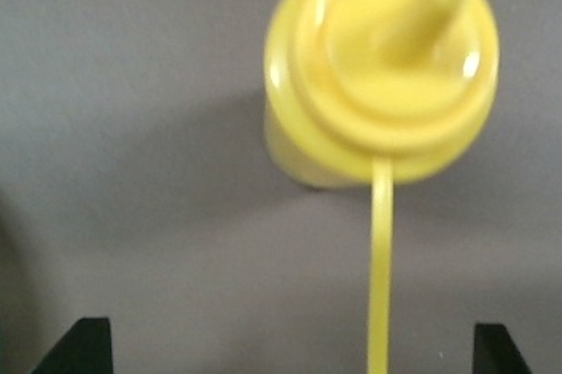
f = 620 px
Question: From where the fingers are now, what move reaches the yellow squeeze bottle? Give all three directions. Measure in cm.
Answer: 1.9 right, 7.9 up, 3.9 back

